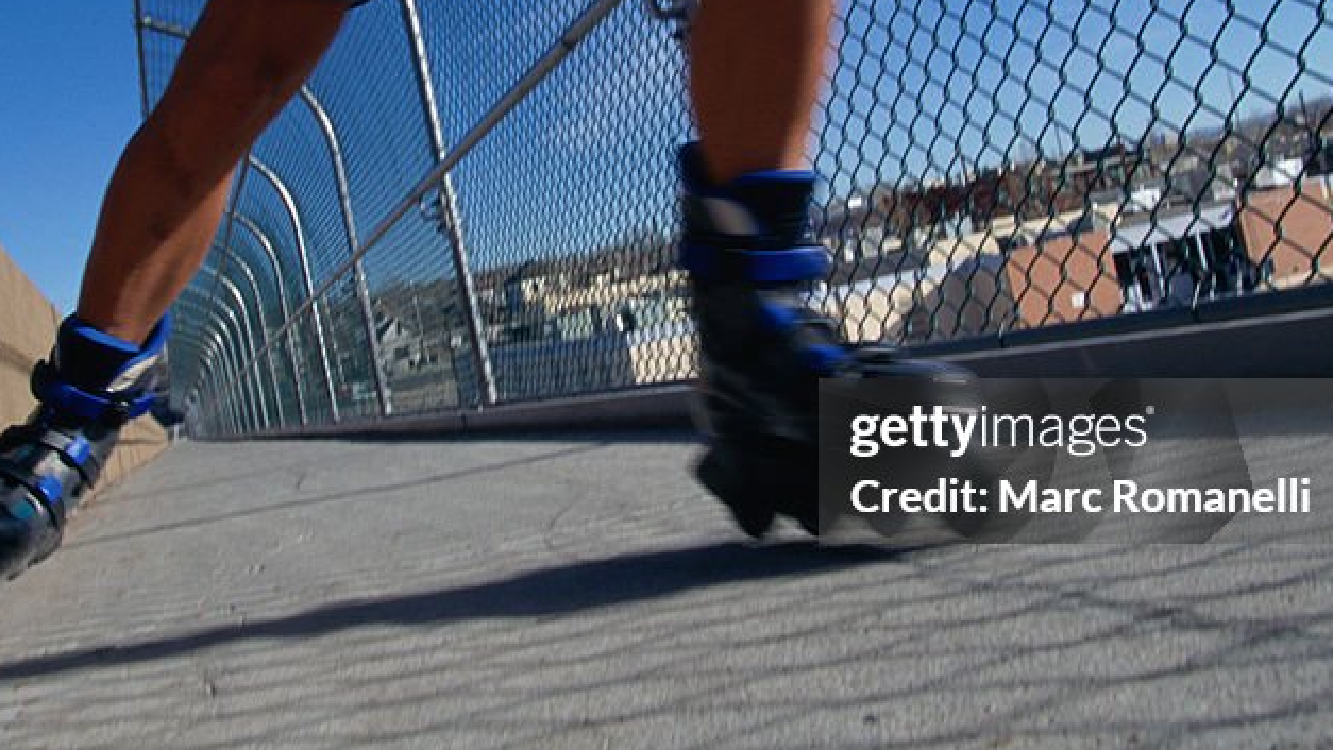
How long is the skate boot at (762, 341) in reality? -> 12.4 inches
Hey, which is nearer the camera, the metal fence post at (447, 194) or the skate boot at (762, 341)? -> the skate boot
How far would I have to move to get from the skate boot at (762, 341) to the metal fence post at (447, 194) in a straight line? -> 139.0 inches
